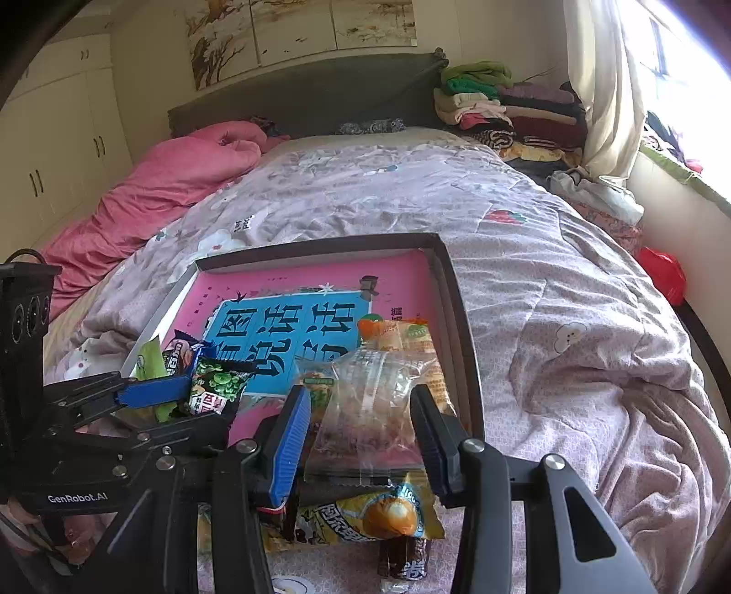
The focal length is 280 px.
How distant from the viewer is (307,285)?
28.6 cm

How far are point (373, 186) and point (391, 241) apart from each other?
32.3cm

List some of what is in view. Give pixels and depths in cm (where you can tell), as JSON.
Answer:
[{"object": "yellow egg packet", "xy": [366, 512], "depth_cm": 11.3}, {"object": "pink duvet", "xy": [174, 182], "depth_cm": 57.8}, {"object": "clear plastic snack bag", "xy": [366, 402]}, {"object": "orange packet", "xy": [398, 338], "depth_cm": 18.7}]

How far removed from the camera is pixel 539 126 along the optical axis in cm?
109.2

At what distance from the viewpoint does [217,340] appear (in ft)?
0.82

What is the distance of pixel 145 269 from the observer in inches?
15.53

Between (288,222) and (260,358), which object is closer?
(260,358)

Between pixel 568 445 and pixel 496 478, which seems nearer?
pixel 496 478

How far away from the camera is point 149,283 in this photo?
0.35 meters

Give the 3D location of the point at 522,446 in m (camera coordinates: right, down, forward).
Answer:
(0.100, 0.080, 0.142)

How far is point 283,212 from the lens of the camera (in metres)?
0.47

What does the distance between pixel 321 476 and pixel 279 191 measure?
58.4 centimetres

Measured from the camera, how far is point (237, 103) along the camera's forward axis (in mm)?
1486

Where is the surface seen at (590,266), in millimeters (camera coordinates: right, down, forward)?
(283, -66, 259)

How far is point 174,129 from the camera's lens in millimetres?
1537

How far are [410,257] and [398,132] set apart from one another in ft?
4.87

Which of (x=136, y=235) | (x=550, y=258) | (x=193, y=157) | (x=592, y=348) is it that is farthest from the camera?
(x=193, y=157)

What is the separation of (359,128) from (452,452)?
183.0 cm
